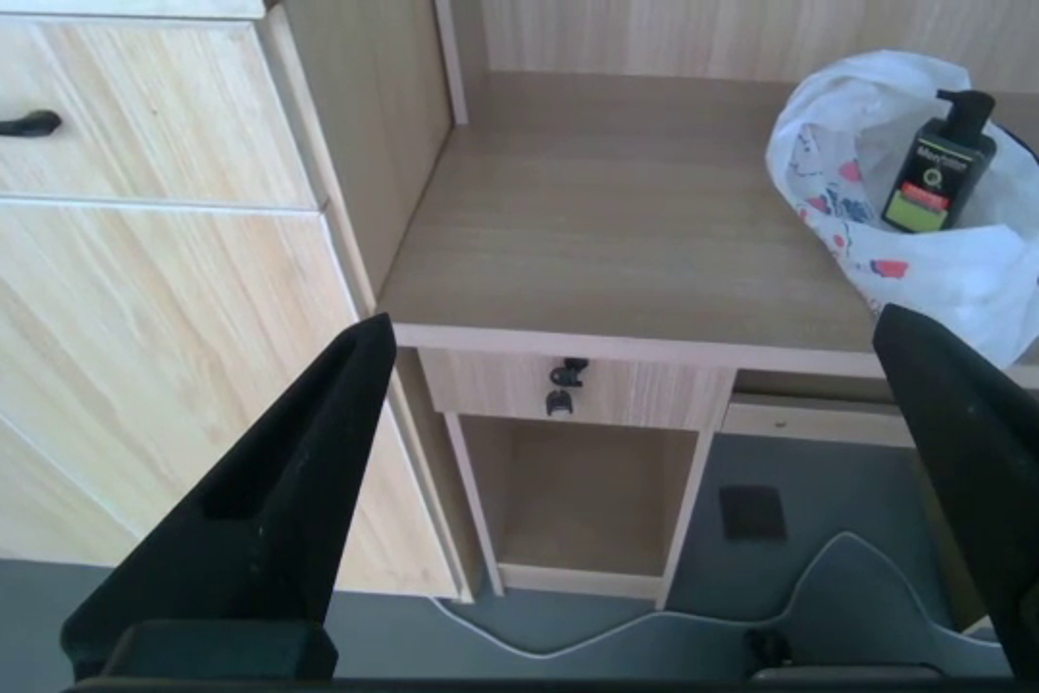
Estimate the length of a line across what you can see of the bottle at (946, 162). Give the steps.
Physical size ~ 6.2 cm
Endpoints: (912, 145), (978, 178)
Apparent size = sqrt((978 - 912)**2 + (178 - 145)**2) = 74 px
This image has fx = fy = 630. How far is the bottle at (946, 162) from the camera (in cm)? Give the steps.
Distance = focal length * physical size / apparent size = 630 * 6.2 / 74 = 52.8 cm
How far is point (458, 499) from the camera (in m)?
0.830
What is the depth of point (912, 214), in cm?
59.4
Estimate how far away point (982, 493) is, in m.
0.094
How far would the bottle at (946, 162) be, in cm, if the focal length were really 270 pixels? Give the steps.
Distance = focal length * physical size / apparent size = 270 * 6.2 / 74 = 22.6 cm
